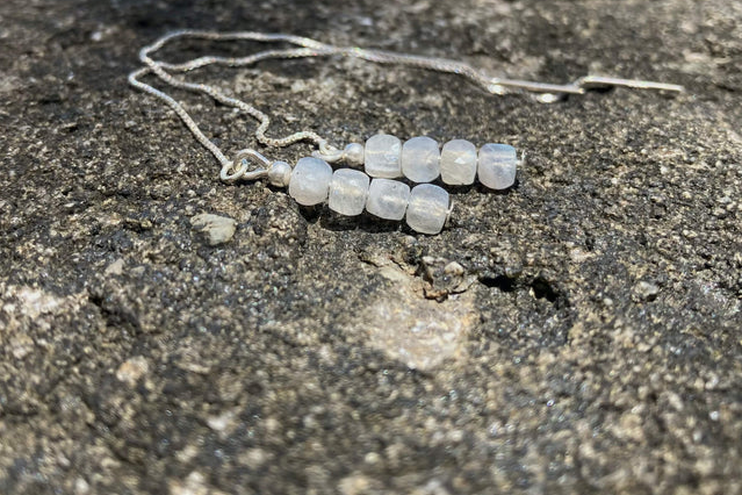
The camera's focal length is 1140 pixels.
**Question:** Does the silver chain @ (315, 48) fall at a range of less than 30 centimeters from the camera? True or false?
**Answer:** True

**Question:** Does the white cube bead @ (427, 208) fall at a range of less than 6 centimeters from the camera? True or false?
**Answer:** False

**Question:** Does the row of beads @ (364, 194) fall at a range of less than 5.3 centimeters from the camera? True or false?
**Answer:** False

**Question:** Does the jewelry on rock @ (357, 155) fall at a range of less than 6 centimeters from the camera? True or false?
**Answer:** False

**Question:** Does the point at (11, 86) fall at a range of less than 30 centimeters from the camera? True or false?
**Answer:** True

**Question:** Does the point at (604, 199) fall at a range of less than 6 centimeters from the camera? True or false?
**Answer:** False

